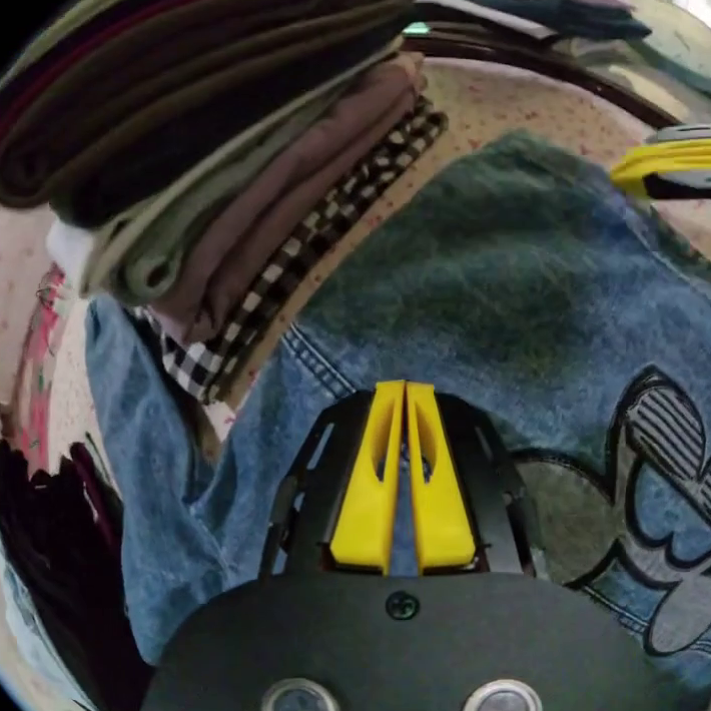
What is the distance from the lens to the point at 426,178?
0.749ft

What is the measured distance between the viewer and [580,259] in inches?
5.55

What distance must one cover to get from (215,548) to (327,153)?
1.001ft

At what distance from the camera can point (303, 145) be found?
0.17 metres

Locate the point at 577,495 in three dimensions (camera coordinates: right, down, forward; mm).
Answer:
(128, 80, 118)

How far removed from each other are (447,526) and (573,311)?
0.15 meters

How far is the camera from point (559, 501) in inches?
4.75

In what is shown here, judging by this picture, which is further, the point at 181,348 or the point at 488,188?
the point at 181,348

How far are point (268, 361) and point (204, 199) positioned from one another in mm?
110

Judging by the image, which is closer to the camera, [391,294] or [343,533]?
[343,533]

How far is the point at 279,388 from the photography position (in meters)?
0.17

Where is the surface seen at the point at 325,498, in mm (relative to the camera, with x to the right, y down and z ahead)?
(-9, 39, 72)

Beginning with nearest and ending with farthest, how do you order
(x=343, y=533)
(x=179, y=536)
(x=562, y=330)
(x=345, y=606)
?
(x=345, y=606), (x=343, y=533), (x=562, y=330), (x=179, y=536)

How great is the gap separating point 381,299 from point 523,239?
0.330ft

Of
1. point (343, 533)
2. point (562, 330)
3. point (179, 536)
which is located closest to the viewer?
point (343, 533)

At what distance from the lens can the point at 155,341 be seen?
0.23 m

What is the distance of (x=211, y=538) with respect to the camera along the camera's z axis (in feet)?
0.55

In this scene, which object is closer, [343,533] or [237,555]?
[343,533]

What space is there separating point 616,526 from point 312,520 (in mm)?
183

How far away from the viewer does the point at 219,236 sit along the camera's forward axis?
0.548 feet

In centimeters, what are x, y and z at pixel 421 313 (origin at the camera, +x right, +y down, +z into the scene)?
(3.7, -2.5, 16.0)

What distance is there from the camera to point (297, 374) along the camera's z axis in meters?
0.17

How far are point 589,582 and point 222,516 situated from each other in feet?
0.82
